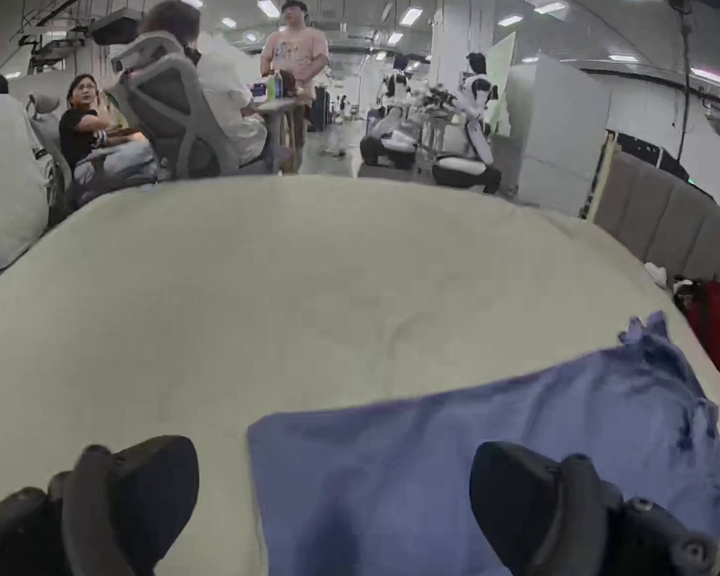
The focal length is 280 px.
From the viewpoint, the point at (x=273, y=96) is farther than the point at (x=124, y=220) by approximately 94.9 centimetres.
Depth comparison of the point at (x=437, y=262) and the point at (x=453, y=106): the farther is the point at (x=453, y=106).
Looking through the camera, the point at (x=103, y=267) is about 34.4 centimetres away.
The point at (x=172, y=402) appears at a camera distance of 18.8 centimetres.
